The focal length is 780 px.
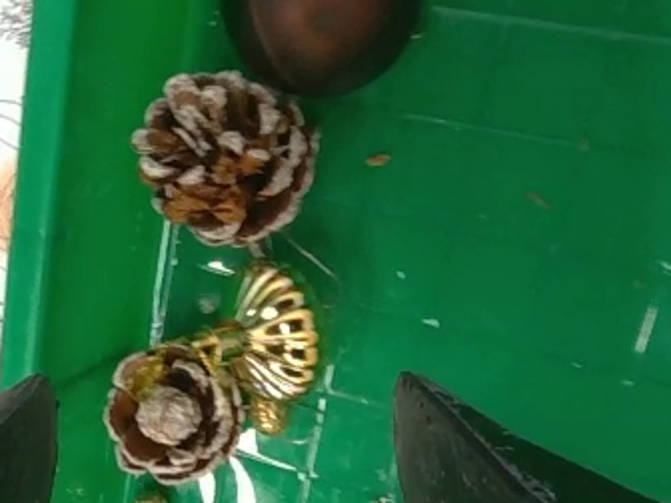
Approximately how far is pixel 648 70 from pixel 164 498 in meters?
0.184

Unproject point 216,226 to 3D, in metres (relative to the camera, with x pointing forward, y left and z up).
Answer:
(0.192, 0.030, 0.006)

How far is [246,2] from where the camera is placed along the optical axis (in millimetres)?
177

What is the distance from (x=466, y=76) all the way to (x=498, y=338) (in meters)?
0.070

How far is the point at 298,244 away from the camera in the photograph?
0.225 meters

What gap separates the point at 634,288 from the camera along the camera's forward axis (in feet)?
0.686

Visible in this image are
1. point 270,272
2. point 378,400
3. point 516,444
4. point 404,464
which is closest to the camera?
point 516,444

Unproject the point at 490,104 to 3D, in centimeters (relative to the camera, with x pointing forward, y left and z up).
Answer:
(21.0, -3.9, 3.7)

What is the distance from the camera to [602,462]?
8.54 inches

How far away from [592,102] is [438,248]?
5.2 centimetres

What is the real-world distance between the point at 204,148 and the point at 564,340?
0.106 meters

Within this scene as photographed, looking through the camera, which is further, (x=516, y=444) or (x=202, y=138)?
(x=202, y=138)

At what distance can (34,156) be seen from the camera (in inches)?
6.84

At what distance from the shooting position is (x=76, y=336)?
19.8cm

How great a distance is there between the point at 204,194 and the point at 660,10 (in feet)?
0.382

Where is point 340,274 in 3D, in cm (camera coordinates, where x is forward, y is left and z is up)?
(22.4, -0.1, -0.7)

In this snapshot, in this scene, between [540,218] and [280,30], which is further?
[540,218]

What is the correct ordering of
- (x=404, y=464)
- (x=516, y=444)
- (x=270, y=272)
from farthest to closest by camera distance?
1. (x=270, y=272)
2. (x=404, y=464)
3. (x=516, y=444)

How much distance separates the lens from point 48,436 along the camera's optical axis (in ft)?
0.437

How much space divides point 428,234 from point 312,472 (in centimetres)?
8.0

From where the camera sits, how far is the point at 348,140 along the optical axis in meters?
0.218

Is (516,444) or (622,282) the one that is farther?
(622,282)

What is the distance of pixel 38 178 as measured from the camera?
6.86 inches
